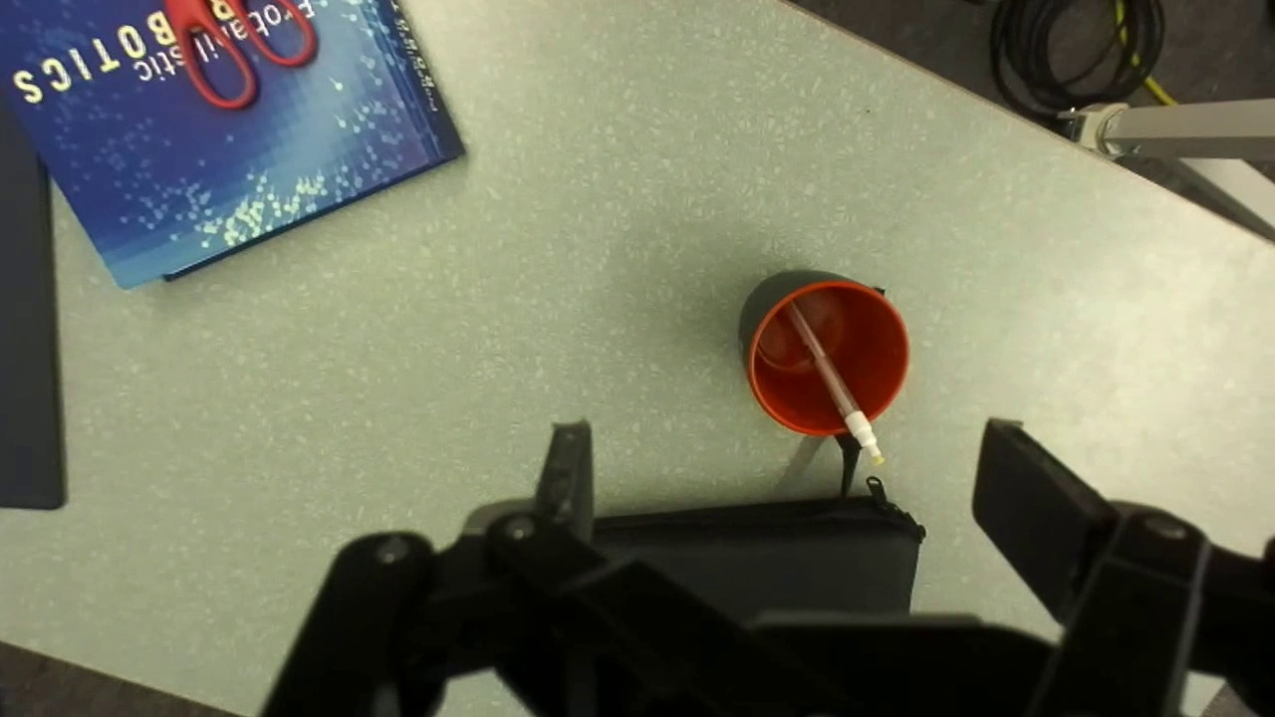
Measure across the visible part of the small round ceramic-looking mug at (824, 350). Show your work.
Real size ≈ 9.2 cm
Edges: (824, 273), (824, 437)
Size in the image = 437 − 273 = 164 px
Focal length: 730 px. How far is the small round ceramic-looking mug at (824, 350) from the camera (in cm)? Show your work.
Depth = focal length × real size / size in the image = 730 × 9.2 / 164 = 41.0 cm
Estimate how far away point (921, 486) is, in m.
0.51
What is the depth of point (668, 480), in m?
0.51
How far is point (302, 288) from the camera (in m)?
0.46
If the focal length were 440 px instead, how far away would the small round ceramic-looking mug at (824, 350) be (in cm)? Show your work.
Depth = focal length × real size / size in the image = 440 × 9.2 / 164 = 24.7 cm
